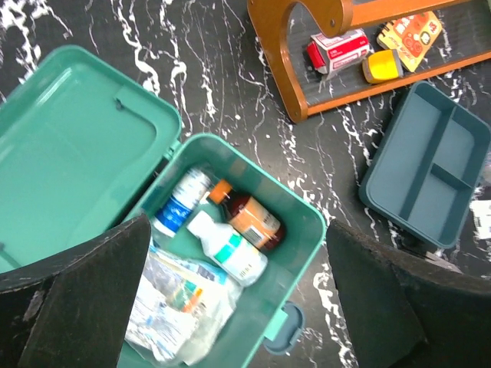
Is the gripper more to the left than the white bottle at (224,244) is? No
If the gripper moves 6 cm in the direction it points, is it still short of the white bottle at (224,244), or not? Yes
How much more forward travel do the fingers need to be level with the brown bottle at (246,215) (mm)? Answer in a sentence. To be level with the brown bottle at (246,215), the gripper must still advance 117 mm.
